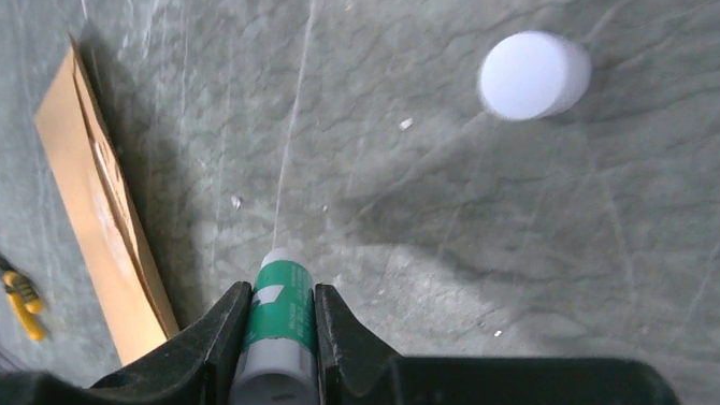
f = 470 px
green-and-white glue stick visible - yes
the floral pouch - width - not found
